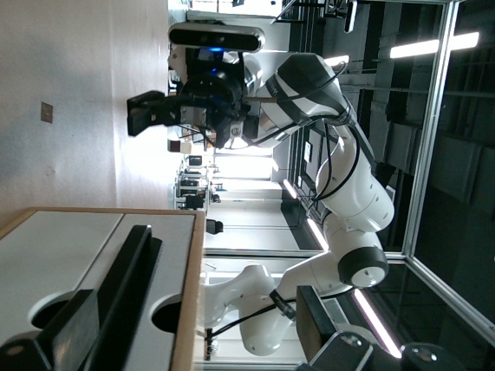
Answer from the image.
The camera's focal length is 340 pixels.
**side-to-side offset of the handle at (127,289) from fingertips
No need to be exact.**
left: 5 cm

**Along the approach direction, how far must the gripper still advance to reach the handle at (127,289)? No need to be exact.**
6 cm

